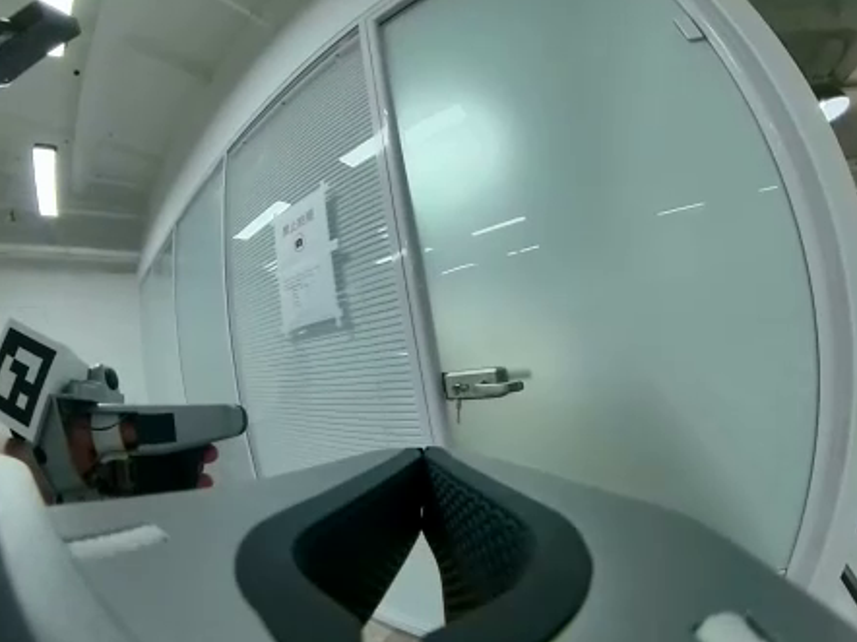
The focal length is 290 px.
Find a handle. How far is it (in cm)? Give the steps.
Position in the image: (485, 386)
Opposite edges: (442, 388), (525, 379)
Size in pixels = √((525 - 442)² + (388 - 379)²) = 83 px
Actual size ≈ 21.0 cm
Depth = focal length × actual size / size in pixels = 290 × 21.0 / 83 = 73.4 cm
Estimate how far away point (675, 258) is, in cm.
49.3
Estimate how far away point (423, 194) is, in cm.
77.9
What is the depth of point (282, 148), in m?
1.081
